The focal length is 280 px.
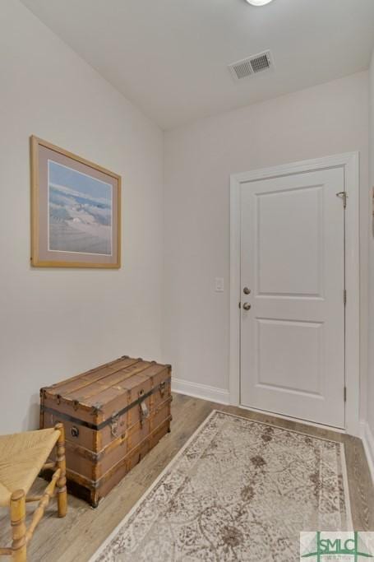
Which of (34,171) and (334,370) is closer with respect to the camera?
(34,171)

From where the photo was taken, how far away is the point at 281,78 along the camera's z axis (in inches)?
84.7

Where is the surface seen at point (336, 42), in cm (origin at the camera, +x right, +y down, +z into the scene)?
(97, -154, 183)

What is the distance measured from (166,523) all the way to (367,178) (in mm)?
2453

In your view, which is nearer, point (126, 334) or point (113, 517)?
point (113, 517)

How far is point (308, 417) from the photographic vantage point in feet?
7.45

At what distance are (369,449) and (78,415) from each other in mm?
1839

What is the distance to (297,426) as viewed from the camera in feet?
7.25

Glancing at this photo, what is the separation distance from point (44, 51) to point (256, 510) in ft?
9.39

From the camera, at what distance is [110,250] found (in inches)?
89.2

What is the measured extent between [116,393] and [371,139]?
237 centimetres

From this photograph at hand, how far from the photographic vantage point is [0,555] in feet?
3.23

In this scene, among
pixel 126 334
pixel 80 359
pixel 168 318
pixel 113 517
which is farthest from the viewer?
pixel 168 318

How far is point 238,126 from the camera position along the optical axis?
8.30ft

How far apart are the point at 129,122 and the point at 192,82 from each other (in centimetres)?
62

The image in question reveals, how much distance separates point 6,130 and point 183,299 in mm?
1892

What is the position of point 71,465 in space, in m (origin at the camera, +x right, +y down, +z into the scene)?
(-0.62, 1.00, 1.53)

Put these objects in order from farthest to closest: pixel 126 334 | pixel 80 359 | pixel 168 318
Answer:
pixel 168 318
pixel 126 334
pixel 80 359

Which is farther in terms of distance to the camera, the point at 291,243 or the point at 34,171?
the point at 291,243

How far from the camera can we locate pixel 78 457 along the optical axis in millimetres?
1505

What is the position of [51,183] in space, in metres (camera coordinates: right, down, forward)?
(-0.86, -0.62, 1.80)

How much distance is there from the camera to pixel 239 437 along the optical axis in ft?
6.75

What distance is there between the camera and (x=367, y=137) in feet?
6.77
